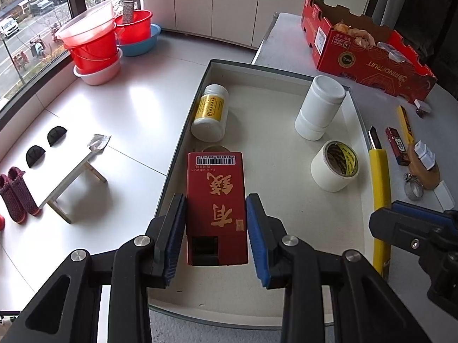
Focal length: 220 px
Measure the width of the white jar at (x=209, y=122) from the image. I need it in centimeters. Use a full sentence. -> To fit around the white jar at (x=209, y=122), the fingers should spread 3.1 cm.
Which is more close to camera, the white jar at (x=209, y=122) or the white tray? Use a full sentence. -> Depth-wise, of the white jar at (x=209, y=122) and the white tray, the nearer is the white jar.
How far away does the red box at (x=215, y=221) sit from the point where this was shot? I need it in centimeters. Use a full sentence. -> The z-distance from the camera to the red box at (x=215, y=221) is 11.2 cm.
